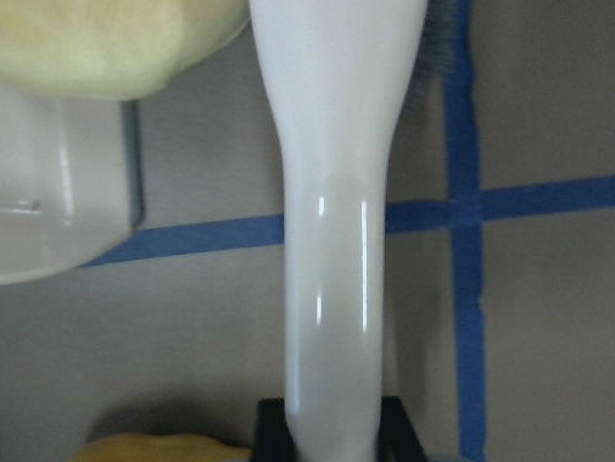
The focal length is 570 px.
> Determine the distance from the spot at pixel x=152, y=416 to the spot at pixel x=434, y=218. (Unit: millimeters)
121 mm
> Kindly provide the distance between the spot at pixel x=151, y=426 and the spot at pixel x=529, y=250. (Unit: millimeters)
144 mm
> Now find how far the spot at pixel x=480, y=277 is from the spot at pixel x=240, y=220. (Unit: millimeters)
78 mm
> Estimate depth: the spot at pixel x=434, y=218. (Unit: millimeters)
176 mm
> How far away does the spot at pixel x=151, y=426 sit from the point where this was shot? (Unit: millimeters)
204 mm
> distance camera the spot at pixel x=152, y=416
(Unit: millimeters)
202 mm
